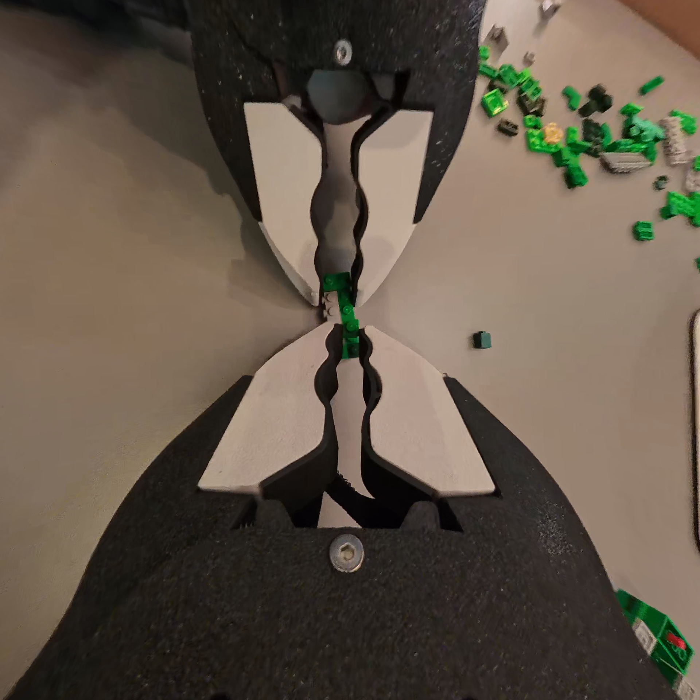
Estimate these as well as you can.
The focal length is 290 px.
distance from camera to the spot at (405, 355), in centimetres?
~10 centimetres
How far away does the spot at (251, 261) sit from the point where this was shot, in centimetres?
~17 centimetres
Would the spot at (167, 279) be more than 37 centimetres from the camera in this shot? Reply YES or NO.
NO
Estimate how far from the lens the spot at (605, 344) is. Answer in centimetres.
~24 centimetres
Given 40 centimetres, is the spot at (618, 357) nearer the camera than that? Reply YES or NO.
YES
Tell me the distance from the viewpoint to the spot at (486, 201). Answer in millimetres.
~219 millimetres
